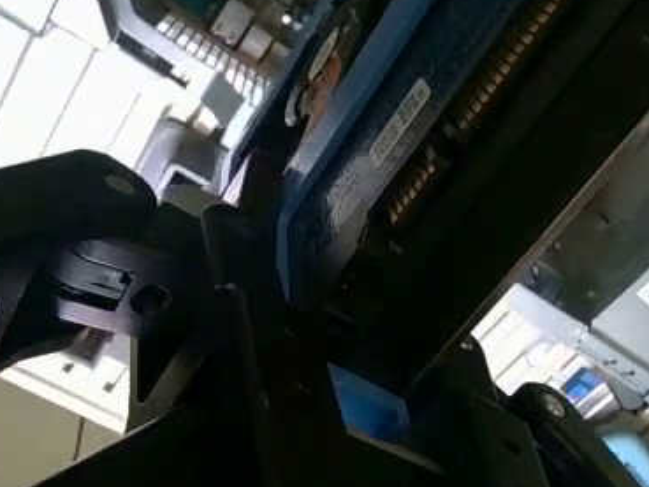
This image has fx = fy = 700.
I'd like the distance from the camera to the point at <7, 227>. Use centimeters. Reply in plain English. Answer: The camera is 8.8 cm from the point at <7, 227>.
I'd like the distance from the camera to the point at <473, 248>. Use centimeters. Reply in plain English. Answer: The camera is 10.5 cm from the point at <473, 248>.
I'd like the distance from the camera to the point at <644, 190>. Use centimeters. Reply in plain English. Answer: The camera is 40.4 cm from the point at <644, 190>.
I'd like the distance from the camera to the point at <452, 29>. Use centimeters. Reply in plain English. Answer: The camera is 10.8 cm from the point at <452, 29>.
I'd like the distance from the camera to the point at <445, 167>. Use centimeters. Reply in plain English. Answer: The camera is 10.2 cm from the point at <445, 167>.
